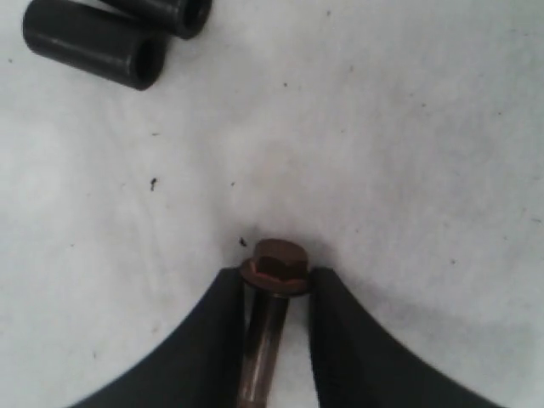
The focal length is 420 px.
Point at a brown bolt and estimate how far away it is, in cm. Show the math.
Location: (276, 271)
Endpoints: (272, 377), (275, 239)
Size in pixels = sqrt((275 - 272)^2 + (377 - 239)^2) = 138 px
Physical size ≈ 3.7 cm
Distance from the camera = focal length * physical size / size in pixels = 420 * 3.7 / 138 = 11.3 cm
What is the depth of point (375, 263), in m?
0.12
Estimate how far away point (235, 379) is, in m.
0.10
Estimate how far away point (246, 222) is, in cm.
12.3
